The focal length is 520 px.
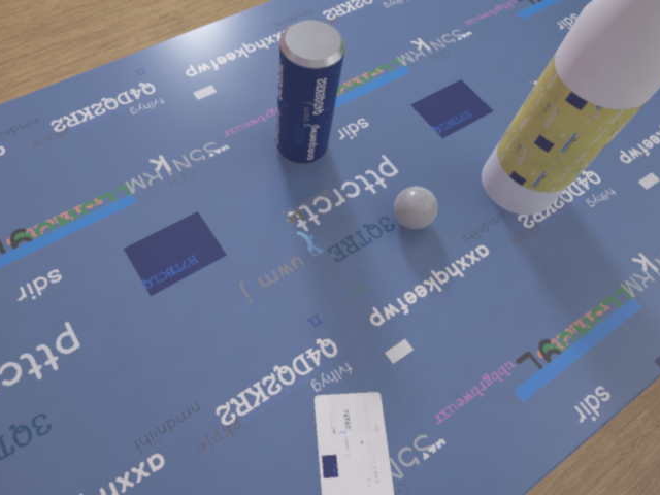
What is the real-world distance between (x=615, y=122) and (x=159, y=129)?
40.7cm

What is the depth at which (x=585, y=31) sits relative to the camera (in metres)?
0.37

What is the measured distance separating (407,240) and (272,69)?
0.820 ft

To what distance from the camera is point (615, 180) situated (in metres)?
0.56

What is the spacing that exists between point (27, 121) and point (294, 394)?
0.38m

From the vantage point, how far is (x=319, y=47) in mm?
413

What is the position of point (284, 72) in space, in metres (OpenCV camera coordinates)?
(-0.038, -0.144, 0.428)

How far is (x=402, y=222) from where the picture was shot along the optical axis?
19.09 inches

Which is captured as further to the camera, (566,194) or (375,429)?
(566,194)

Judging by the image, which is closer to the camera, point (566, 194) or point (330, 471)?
point (330, 471)

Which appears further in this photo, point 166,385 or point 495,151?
point 495,151

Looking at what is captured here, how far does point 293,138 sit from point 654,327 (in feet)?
1.21

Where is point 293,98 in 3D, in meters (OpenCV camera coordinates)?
(-0.031, -0.127, 0.443)

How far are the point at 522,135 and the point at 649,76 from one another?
108mm

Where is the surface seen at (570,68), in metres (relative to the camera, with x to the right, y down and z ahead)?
(0.175, -0.130, 0.392)

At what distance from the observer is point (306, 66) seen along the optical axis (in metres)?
0.41

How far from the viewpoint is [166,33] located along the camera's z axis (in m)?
1.83

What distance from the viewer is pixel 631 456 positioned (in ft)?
4.40

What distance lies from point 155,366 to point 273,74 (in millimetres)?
339

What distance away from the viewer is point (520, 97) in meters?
0.60

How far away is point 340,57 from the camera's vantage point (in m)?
0.42
